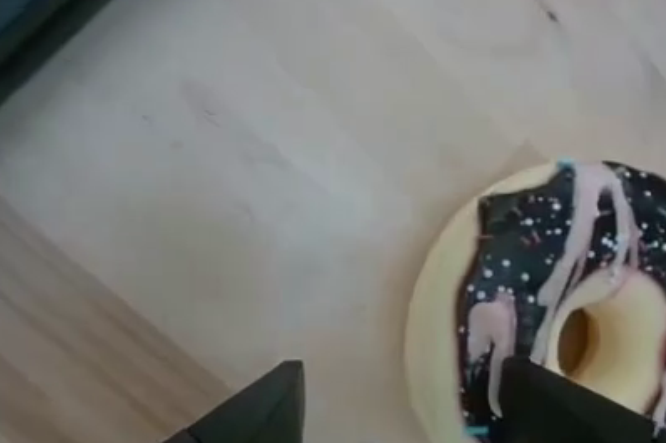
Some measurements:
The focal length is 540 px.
To aim straight at the chocolate donut at (x=524, y=268), how far up or down in the end effector's frame should the gripper travel? No need to be exact.
Answer:
up by 2 cm
